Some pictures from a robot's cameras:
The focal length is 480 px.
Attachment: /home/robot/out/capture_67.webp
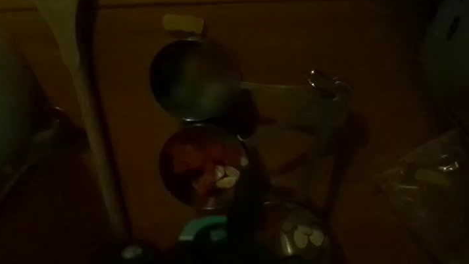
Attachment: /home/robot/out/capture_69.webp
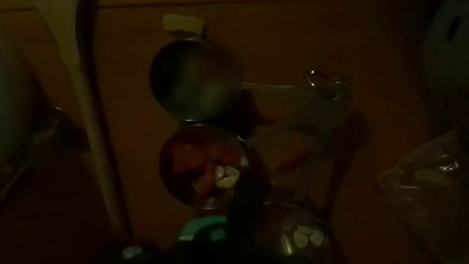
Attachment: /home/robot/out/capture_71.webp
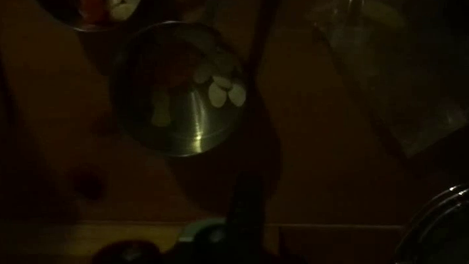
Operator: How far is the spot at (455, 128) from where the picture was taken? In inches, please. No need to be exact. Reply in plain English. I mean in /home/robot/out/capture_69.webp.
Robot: From where the picture was taken, the spot at (455, 128) is about 13 in away.
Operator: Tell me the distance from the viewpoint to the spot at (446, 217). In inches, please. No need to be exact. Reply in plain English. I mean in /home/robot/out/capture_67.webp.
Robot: The photo places the spot at (446, 217) at a depth of 15 in.
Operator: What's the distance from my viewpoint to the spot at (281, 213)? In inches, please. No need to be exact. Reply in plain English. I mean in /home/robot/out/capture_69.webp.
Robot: The distance between the lens and the spot at (281, 213) is 16 in.
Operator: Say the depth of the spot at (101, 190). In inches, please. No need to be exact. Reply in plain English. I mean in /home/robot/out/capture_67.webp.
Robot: Seen from the camera, the spot at (101, 190) lies at a depth of 17 in.
